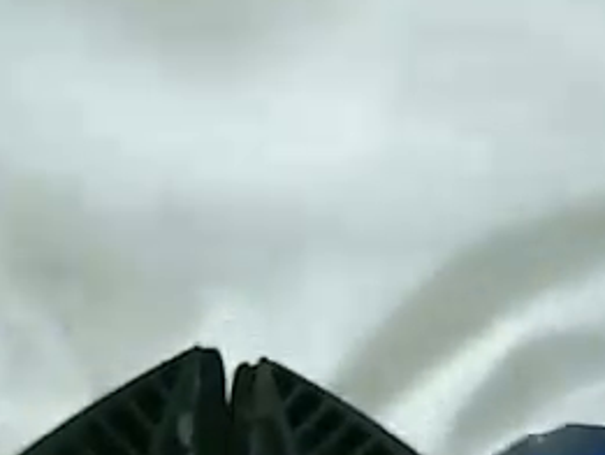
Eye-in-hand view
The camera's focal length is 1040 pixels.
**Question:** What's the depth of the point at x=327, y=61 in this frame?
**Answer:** I'd estimate 16.7 cm.

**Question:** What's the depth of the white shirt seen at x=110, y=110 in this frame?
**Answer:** I'd estimate 17.4 cm.

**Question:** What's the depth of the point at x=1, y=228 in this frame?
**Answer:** I'd estimate 18.6 cm.

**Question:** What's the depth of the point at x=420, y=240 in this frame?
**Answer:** I'd estimate 18.2 cm.

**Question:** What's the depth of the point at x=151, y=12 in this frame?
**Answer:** I'd estimate 16.5 cm.

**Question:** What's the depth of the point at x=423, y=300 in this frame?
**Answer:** I'd estimate 18.8 cm.

